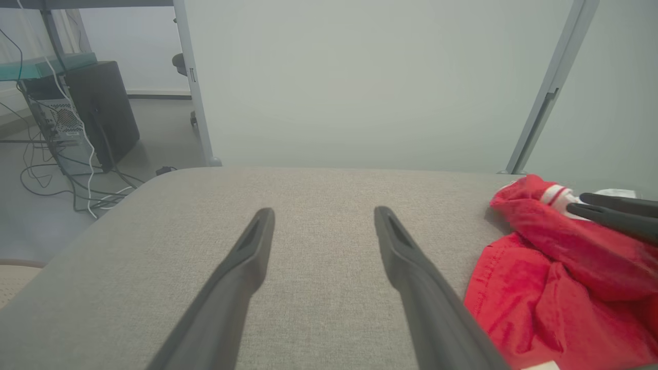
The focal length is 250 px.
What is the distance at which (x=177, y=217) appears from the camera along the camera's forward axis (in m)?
0.35

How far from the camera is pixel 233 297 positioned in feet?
0.23

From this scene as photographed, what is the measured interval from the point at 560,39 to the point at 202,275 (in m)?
0.97

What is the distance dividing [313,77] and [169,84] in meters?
2.50

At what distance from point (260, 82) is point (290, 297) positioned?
0.64 metres

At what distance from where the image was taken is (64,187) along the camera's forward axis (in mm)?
1115

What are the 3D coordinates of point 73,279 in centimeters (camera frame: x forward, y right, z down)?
(26.3, -27.6, 9.0)

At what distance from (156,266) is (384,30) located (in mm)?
695

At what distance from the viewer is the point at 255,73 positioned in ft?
2.26

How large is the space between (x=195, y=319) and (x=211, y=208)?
336 mm

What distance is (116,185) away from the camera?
1.15 metres

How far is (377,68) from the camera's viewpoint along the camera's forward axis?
67.7 centimetres

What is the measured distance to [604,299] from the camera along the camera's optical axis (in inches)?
8.79

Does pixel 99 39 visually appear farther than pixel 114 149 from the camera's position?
Yes

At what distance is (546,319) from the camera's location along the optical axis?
20.6 cm

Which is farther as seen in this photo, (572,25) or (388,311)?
(572,25)

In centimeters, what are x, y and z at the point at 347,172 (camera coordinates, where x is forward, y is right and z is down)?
(48.3, 3.8, -4.5)

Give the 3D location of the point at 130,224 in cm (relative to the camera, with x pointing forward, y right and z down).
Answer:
(34.3, -27.2, 3.9)

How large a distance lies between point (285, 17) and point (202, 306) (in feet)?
2.40

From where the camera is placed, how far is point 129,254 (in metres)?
0.29

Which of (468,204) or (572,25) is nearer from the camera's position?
(468,204)

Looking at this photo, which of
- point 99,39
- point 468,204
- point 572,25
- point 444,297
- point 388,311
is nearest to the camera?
point 444,297

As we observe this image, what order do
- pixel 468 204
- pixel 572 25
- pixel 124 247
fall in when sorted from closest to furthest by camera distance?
1. pixel 124 247
2. pixel 468 204
3. pixel 572 25
